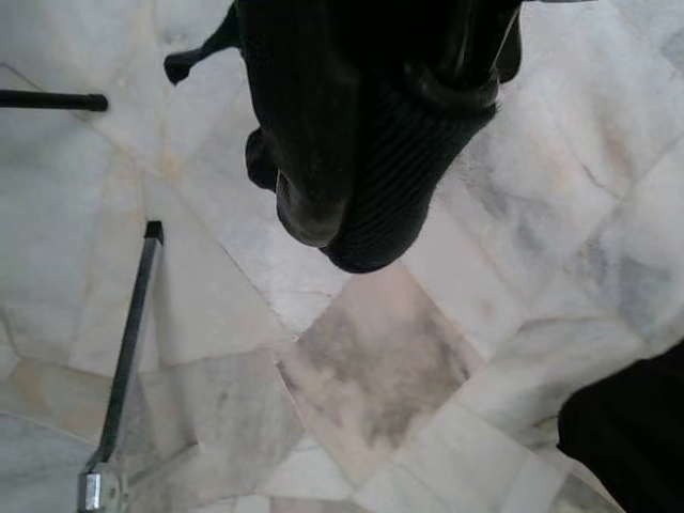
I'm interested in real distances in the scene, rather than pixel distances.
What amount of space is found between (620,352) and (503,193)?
389 millimetres

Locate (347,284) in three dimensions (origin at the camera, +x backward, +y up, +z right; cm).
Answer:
(-75.7, -5.8, 0.9)

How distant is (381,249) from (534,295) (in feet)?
2.61

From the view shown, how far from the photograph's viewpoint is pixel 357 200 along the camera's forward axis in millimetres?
66

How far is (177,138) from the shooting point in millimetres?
703

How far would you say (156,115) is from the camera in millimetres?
693

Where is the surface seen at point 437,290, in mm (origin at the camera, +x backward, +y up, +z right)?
(-769, -69, 169)

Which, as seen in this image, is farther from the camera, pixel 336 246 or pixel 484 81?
pixel 336 246

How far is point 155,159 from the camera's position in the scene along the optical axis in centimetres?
70.5

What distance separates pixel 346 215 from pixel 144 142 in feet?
2.40

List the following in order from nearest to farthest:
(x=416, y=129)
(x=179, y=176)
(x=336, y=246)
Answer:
(x=416, y=129) < (x=336, y=246) < (x=179, y=176)

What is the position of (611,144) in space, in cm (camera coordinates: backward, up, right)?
(-74.2, 18.4, 46.5)

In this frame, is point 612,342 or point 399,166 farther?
point 612,342

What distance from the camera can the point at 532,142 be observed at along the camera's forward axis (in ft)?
2.41

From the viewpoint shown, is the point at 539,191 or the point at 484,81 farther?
the point at 539,191

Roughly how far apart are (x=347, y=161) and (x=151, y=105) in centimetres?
73.3

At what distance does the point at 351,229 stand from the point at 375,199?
1.1cm

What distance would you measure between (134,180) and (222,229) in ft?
0.54

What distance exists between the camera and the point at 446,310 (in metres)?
0.78

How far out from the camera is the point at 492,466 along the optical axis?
81.9 cm

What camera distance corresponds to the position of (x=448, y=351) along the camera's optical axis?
787 millimetres

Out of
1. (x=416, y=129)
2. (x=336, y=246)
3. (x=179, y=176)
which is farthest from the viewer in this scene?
(x=179, y=176)

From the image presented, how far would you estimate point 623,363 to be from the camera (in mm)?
813
